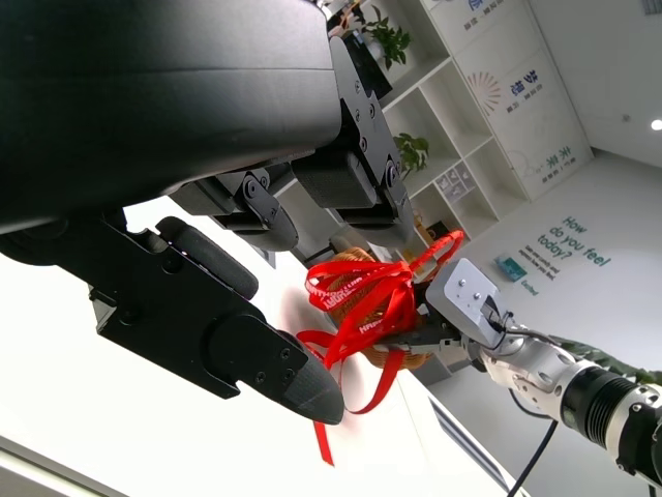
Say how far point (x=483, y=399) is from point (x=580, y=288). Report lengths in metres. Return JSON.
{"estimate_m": 1.10}
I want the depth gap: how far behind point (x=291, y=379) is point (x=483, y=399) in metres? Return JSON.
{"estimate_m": 2.83}
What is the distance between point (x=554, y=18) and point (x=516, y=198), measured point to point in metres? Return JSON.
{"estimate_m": 1.62}
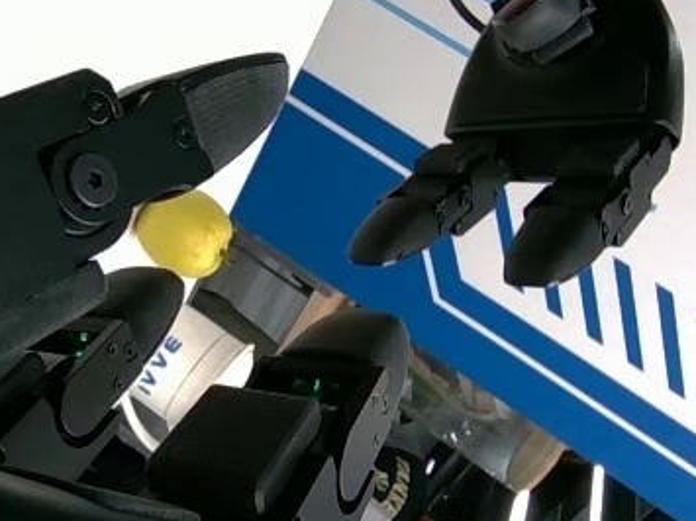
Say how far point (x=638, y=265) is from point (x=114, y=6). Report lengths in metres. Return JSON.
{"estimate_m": 0.94}
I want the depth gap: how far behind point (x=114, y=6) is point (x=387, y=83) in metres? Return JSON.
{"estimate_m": 0.80}
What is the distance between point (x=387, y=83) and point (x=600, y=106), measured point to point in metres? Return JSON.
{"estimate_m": 0.85}
